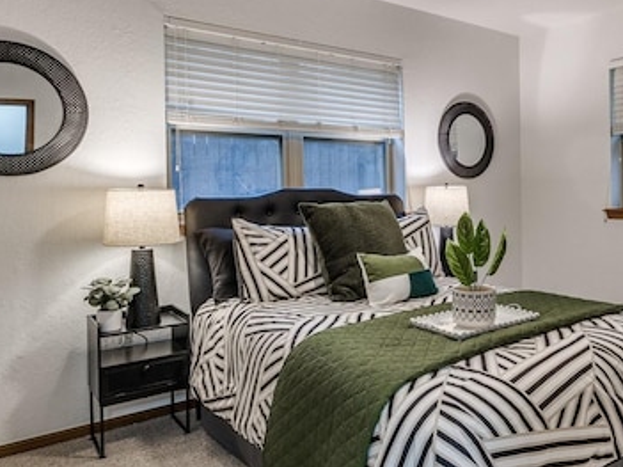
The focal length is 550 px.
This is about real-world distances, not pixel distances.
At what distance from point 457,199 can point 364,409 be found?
2.46 meters

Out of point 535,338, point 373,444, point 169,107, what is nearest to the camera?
point 373,444

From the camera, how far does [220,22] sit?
10.5ft

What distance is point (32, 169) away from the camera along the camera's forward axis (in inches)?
108

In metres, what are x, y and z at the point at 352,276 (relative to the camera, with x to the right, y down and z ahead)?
(0.21, 0.20, 2.69)

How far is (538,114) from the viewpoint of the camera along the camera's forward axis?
444 cm

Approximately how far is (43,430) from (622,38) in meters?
4.38

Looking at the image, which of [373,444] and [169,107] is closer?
[373,444]

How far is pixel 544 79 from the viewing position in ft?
14.4

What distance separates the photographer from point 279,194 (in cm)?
327

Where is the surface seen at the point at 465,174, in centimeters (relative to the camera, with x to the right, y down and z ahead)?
(123, -47, 424)

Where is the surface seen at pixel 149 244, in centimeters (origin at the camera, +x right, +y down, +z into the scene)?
(-74, 4, 271)

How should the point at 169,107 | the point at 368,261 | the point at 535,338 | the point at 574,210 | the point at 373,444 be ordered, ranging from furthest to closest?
the point at 574,210 → the point at 169,107 → the point at 368,261 → the point at 535,338 → the point at 373,444

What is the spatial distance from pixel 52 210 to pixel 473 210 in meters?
2.94

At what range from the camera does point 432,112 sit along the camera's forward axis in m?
4.05

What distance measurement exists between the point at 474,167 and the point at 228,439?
2789 mm

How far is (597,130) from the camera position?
403 centimetres

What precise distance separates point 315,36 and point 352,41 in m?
0.29

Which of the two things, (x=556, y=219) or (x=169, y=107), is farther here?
(x=556, y=219)

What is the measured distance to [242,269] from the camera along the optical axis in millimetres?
2747

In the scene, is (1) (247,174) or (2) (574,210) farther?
(2) (574,210)

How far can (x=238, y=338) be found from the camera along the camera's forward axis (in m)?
2.37

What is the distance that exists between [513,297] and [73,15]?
8.25 feet
